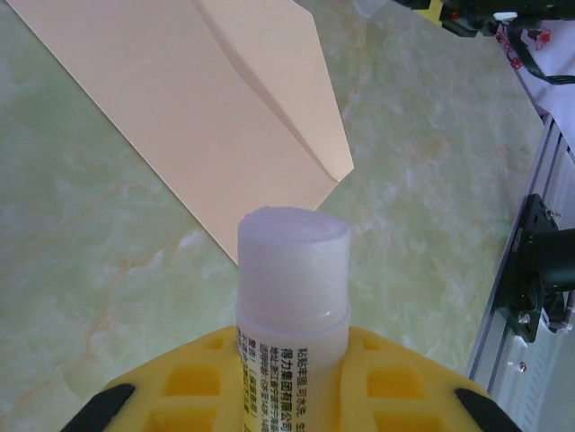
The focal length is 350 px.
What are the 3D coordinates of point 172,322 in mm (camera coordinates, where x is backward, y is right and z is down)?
(-189, -62, 57)

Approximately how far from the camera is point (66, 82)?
18.5cm

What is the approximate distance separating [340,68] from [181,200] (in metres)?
0.196

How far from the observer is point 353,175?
29.2cm

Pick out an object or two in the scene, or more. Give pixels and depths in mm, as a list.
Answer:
- rail (491, 355): 350 mm
- envelope (198, 99): 226 mm
- white uncapped glue stick (292, 270): 64 mm

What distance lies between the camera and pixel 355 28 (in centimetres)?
33.8

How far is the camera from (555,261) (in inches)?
14.98

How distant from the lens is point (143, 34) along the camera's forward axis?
21.5 cm

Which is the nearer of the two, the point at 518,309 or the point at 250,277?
the point at 250,277

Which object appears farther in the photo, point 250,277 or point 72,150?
point 72,150

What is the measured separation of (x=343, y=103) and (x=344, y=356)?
0.264m

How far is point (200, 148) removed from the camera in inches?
8.66

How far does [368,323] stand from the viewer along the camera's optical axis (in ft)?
0.875

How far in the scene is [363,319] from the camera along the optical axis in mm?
265

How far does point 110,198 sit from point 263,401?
151 millimetres

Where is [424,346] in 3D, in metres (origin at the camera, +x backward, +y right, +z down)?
(-0.296, 0.116, 0.110)

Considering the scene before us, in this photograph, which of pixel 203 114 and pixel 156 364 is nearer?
pixel 156 364

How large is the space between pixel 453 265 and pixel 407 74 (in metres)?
0.204
